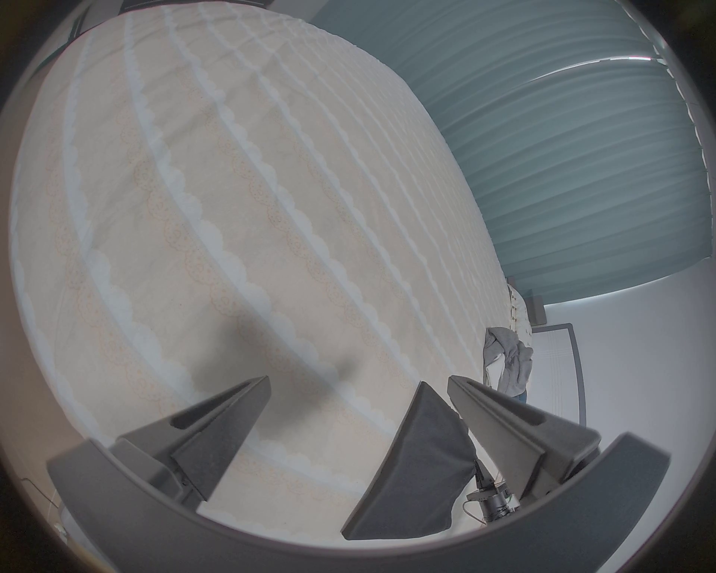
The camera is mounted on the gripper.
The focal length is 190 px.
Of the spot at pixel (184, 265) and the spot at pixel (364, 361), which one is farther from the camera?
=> The spot at pixel (364, 361).
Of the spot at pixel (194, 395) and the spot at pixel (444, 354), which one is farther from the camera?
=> The spot at pixel (444, 354).
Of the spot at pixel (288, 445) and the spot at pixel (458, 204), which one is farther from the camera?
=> The spot at pixel (458, 204).
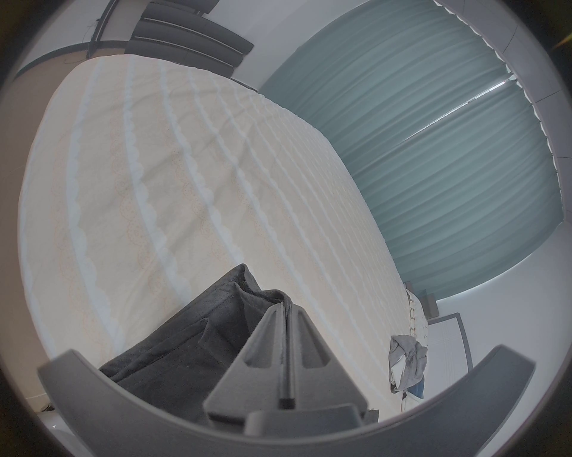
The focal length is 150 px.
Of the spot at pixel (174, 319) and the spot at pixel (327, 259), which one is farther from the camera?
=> The spot at pixel (327, 259).
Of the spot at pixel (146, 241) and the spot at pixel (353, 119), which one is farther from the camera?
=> The spot at pixel (353, 119).
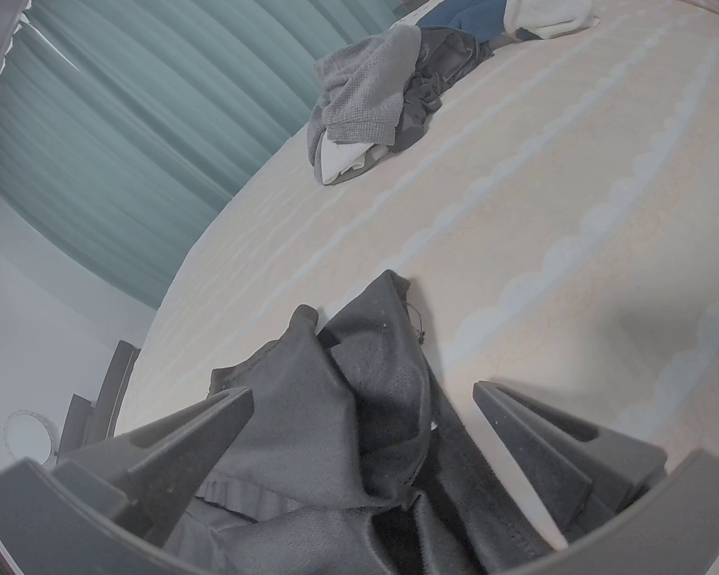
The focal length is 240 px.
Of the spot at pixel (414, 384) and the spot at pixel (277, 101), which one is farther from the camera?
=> The spot at pixel (277, 101).
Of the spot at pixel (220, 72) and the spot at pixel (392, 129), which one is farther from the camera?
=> The spot at pixel (220, 72).
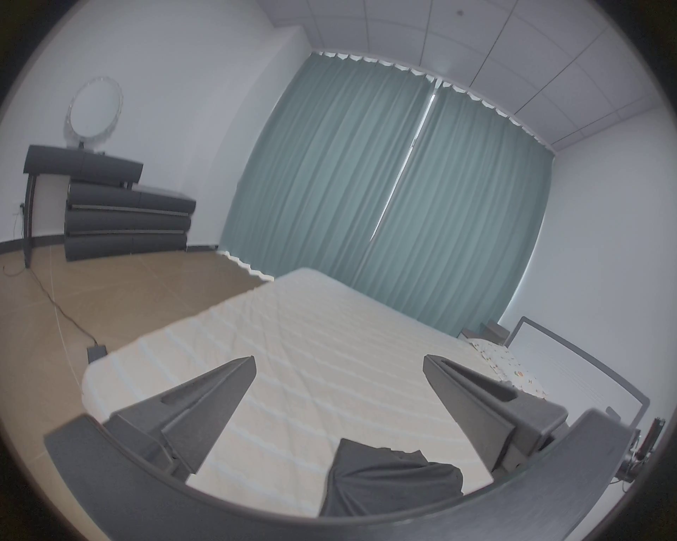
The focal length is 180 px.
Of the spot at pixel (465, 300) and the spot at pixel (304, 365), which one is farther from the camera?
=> The spot at pixel (465, 300).
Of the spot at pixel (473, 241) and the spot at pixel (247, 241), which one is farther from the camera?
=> The spot at pixel (247, 241).
